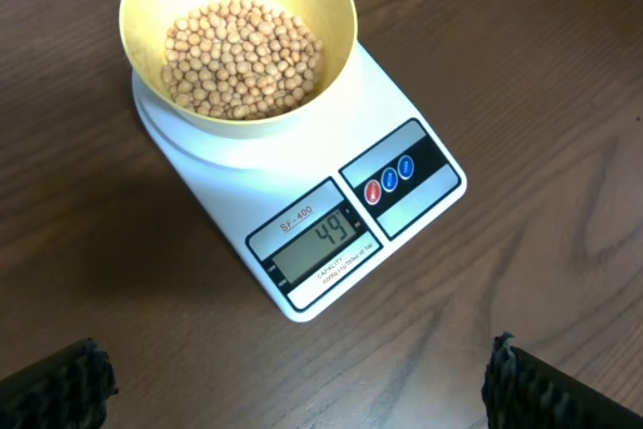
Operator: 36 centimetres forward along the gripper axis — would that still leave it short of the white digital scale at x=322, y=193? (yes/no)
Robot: no
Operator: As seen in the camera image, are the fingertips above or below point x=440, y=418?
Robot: In the camera image, the fingertips are above point x=440, y=418.
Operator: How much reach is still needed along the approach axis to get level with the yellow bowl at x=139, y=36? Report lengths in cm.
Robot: Estimated 15.2 centimetres.
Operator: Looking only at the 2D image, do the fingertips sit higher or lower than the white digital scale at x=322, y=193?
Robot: The fingertips are lower in the 2D image.
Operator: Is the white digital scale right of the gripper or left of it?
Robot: Right!
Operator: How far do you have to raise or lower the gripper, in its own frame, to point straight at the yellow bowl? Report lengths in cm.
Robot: About 6.9 centimetres up.
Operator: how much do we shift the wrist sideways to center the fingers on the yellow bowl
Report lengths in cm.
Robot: From here, 8.2 centimetres left.
